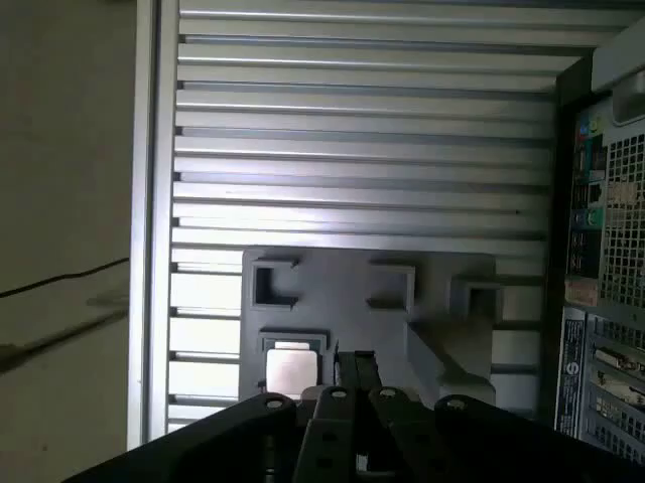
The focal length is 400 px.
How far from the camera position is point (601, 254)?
0.284 metres

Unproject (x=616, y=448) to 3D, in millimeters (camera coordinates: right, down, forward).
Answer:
(212, 147, 286)

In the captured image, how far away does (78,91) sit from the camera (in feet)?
3.870

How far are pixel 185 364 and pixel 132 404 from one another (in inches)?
2.39

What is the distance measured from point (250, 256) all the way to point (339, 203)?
89mm

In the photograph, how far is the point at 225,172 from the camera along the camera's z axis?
1.136 feet

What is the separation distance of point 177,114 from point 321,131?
126mm

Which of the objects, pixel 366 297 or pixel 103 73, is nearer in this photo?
pixel 366 297

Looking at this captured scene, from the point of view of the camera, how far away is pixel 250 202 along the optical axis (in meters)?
0.348

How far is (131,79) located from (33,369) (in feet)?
3.079

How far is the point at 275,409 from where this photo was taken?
10.8 cm

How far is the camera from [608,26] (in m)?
0.332

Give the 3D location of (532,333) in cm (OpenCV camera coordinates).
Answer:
(18.3, 7.6, 34.6)

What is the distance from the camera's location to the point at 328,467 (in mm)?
81

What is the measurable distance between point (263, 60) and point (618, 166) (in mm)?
284

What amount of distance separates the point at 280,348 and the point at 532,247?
23.3 cm

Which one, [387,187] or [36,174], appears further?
[36,174]

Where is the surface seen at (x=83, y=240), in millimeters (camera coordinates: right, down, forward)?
(-726, -16, 1194)

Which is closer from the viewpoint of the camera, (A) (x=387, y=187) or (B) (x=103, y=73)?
(A) (x=387, y=187)

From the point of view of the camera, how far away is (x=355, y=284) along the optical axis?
1.120 feet

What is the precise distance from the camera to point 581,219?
0.307 meters
